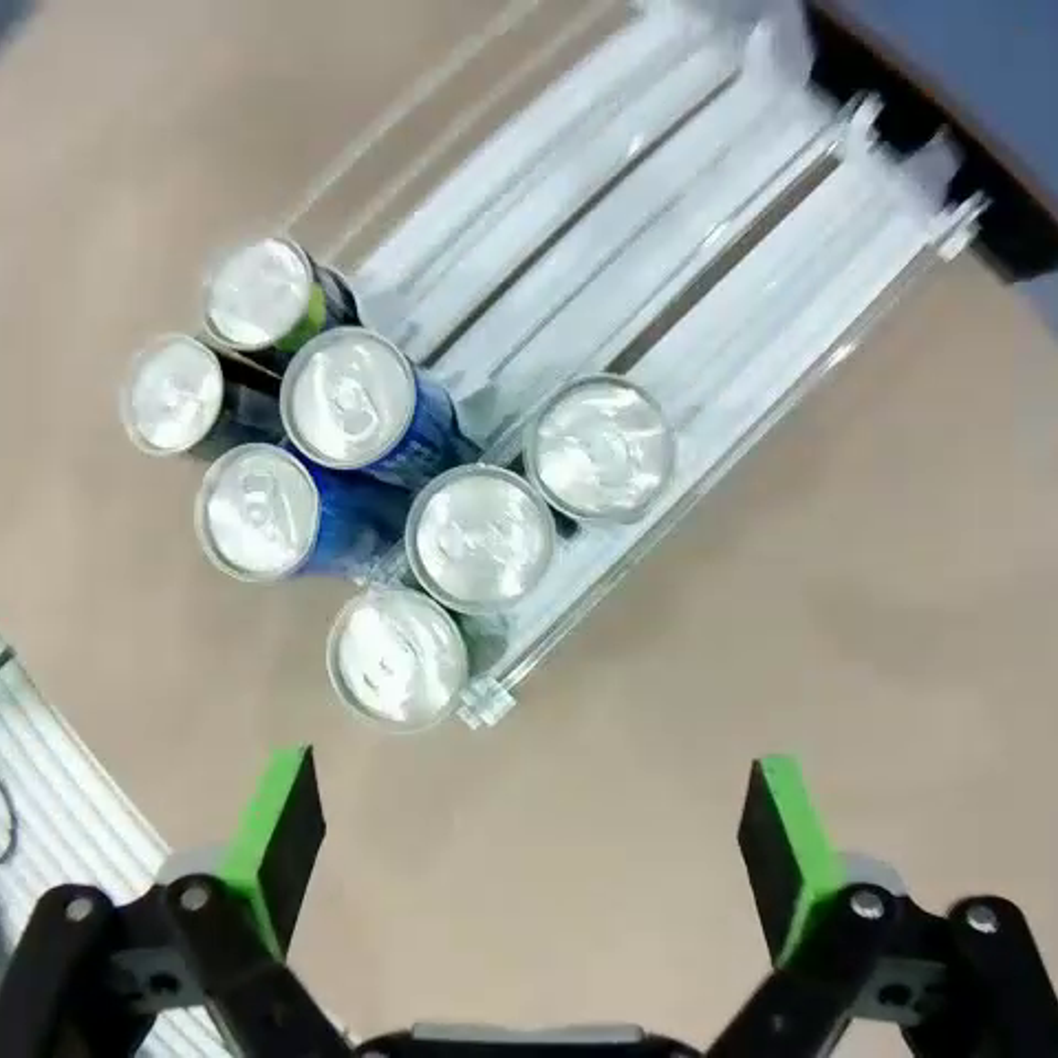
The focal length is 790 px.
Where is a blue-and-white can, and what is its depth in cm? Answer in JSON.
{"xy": [360, 408], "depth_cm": 28.0}
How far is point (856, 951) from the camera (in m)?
0.084
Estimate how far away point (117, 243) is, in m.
0.448
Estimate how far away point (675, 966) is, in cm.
40.9
